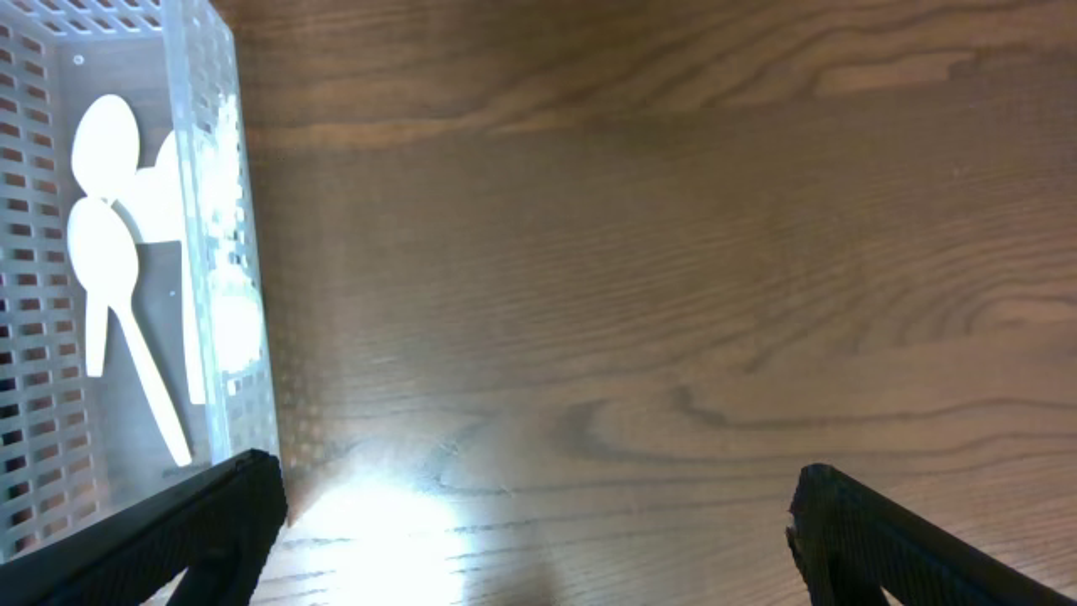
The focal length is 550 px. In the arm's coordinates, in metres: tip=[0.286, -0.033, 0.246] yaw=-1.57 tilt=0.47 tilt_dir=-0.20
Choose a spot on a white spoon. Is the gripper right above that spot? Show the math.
White spoon: at (106, 135)
Spot straight below the gripper: (495, 365)
Gap right in the picture ≈ -0.234 m
Gap up in the picture ≈ 0.138 m
Picture right, in the arm's axes = (cos(yaw), sin(yaw)) = (cos(-1.57), sin(-1.57)) = (0.001, -1.000)
Picture up, in the arm's axes = (-sin(yaw), cos(yaw)) = (1.000, 0.001)
Move = gap right × picture right + gap up × picture up = -0.234 × (0.001, -1.000) + 0.138 × (1.000, 0.001) = (0.138, 0.234) m
New position = tip + move = (0.286, -0.033) + (0.138, 0.234) = (0.424, 0.201) m
Length of the move = √(0.138² + 0.234²) = 0.272 m
Lined up (within 0.02 m)? 0.272 ≥ 0.02, so no
